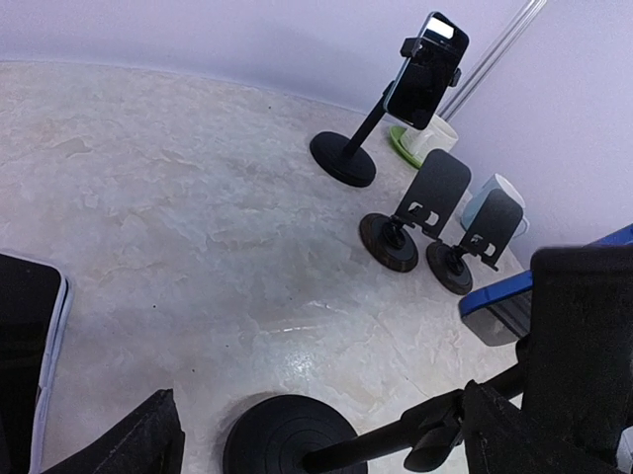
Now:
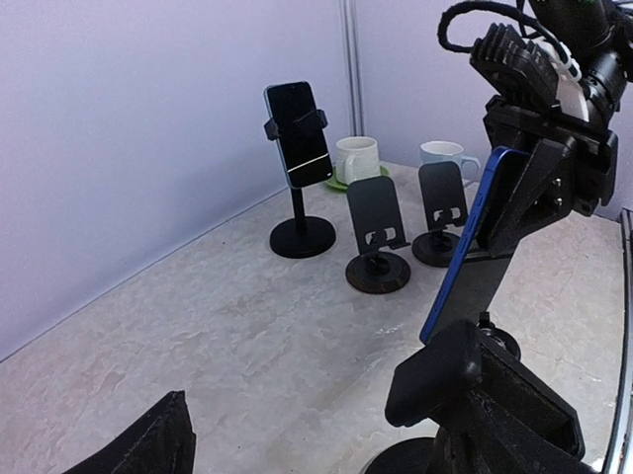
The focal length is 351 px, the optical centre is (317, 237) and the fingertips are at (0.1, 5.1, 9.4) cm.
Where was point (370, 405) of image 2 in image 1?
[312, 359]
